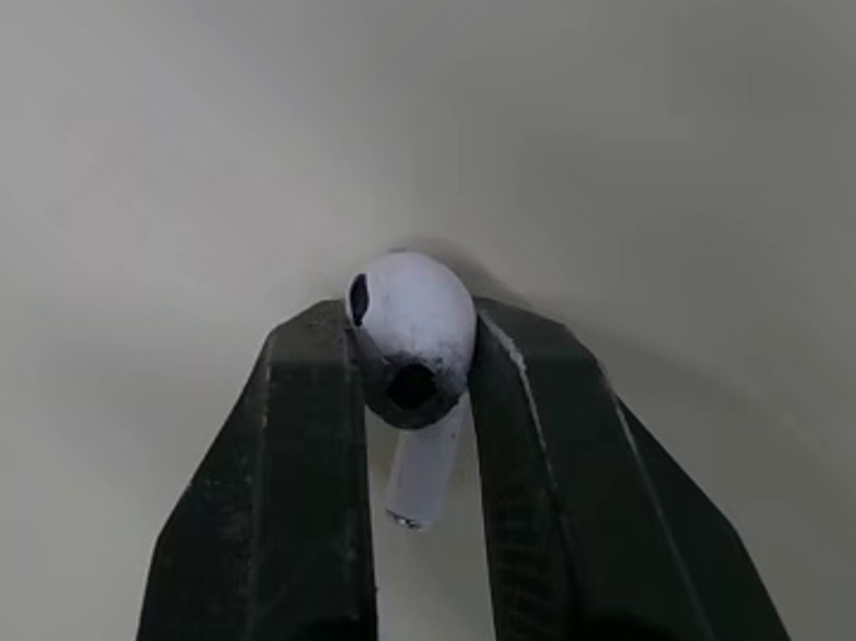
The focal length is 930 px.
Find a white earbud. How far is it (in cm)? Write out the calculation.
Position in the image: (413, 337)
Opposite edges: (399, 250), (447, 489)
Size in the image = sqrt((447 - 399)^2 + (489 - 250)^2) = 244 px
Real size: about 2.6 cm
Depth = focal length * real size / size in the image = 930 * 2.6 / 244 = 9.9 cm
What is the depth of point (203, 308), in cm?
11.1
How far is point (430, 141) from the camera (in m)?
0.104
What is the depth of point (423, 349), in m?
0.091
